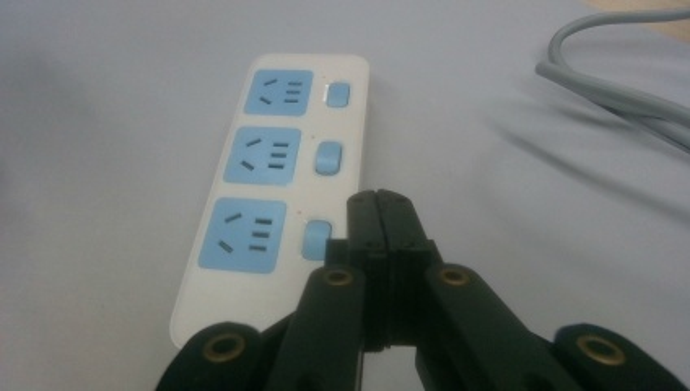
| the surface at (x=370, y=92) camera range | 23.2 centimeters. |
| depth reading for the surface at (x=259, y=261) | 15.1 centimeters. |
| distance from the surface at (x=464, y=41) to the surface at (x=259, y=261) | 20.8 centimeters. |
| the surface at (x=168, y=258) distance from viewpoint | 18.6 centimeters. |
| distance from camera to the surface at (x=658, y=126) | 20.2 centimeters. |
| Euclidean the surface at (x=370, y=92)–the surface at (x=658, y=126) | 16.9 centimeters. |
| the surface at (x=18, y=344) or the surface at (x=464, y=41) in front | The surface at (x=18, y=344). |
